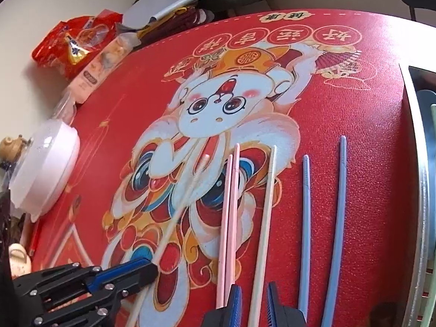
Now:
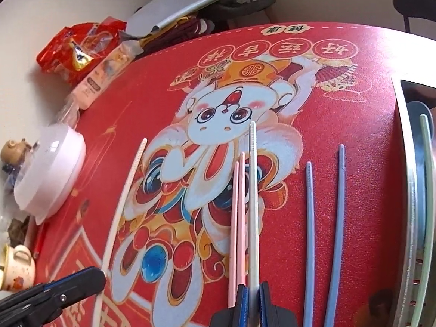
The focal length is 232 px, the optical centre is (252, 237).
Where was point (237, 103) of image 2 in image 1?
[230, 92]
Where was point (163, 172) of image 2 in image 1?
[151, 167]
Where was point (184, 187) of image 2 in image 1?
[172, 183]
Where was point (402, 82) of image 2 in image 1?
[410, 68]
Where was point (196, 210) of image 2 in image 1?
[184, 208]
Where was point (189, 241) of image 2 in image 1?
[175, 243]
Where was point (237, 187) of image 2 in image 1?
[230, 182]
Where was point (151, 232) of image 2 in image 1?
[138, 231]
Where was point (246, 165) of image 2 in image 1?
[240, 158]
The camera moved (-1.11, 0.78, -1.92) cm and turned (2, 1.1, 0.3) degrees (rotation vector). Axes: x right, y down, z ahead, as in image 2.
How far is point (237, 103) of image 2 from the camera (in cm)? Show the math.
In image 1: (230, 92)
Lens distortion: too large to triangulate
Estimated depth ≈ 25.8 cm
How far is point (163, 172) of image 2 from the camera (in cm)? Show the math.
In image 1: (151, 167)
Lens distortion: too large to triangulate
Estimated depth ≈ 25.7 cm
